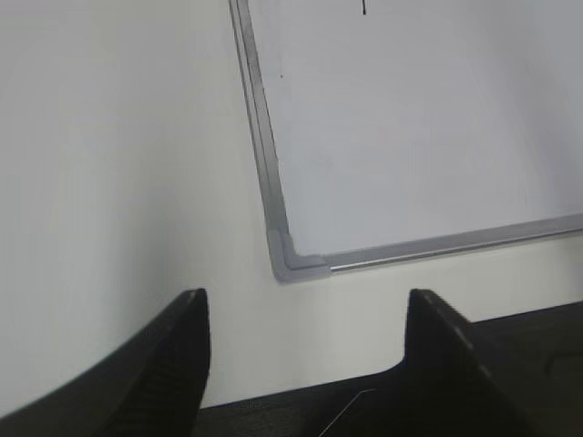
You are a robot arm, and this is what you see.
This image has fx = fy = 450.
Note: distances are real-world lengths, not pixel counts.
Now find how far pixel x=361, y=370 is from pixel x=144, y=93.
approximately 12.8 inches

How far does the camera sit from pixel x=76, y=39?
approximately 18.1 inches

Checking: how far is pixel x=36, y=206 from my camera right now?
approximately 15.9 inches

